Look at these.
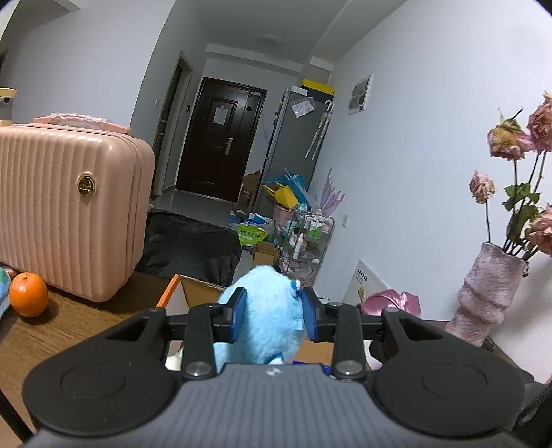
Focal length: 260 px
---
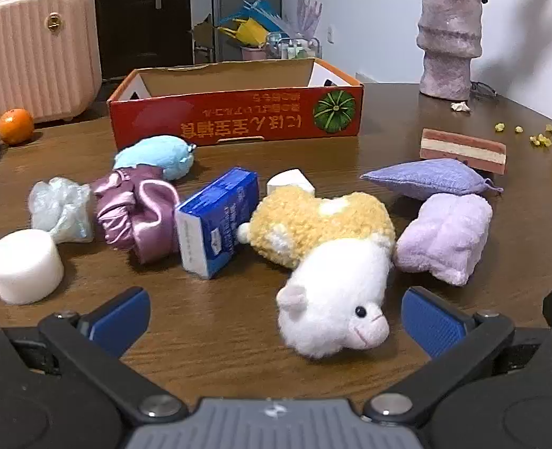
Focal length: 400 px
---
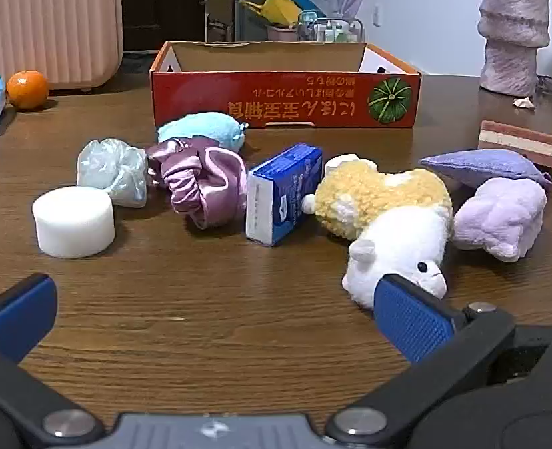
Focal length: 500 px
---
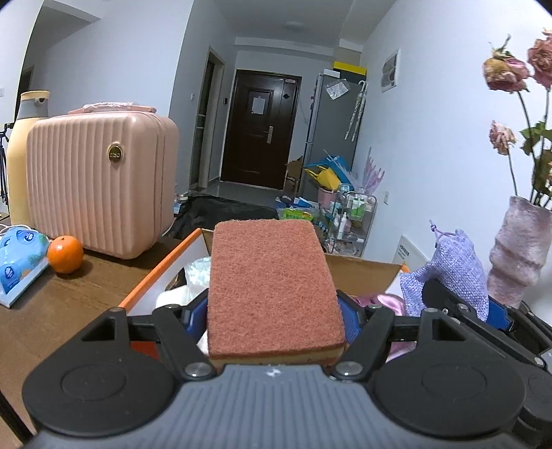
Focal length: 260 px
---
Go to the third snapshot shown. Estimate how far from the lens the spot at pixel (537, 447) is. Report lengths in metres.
Roughly 0.06 m.

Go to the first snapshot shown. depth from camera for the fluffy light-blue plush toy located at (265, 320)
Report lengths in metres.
Roughly 0.13 m.

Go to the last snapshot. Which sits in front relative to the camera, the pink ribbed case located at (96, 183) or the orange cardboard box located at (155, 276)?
The orange cardboard box.

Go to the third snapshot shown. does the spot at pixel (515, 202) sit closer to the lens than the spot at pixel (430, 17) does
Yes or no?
Yes.

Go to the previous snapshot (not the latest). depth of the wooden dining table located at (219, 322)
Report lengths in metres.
Roughly 0.29 m.

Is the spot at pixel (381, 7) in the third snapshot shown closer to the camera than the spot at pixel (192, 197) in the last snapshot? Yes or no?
No.

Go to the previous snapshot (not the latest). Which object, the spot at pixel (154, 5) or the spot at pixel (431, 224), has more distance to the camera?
The spot at pixel (154, 5).

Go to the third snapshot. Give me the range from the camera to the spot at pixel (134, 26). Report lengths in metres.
Roughly 4.62 m.

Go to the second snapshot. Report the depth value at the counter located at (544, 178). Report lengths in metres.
Roughly 0.42 m.

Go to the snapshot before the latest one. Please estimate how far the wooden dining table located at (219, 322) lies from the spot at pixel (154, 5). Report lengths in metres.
Roughly 4.94 m.

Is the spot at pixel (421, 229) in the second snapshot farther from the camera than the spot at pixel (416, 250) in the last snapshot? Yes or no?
No.

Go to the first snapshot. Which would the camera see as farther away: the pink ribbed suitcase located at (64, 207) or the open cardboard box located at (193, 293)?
The open cardboard box.

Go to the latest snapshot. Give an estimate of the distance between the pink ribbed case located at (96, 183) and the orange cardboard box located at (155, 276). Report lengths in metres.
Roughly 0.20 m.

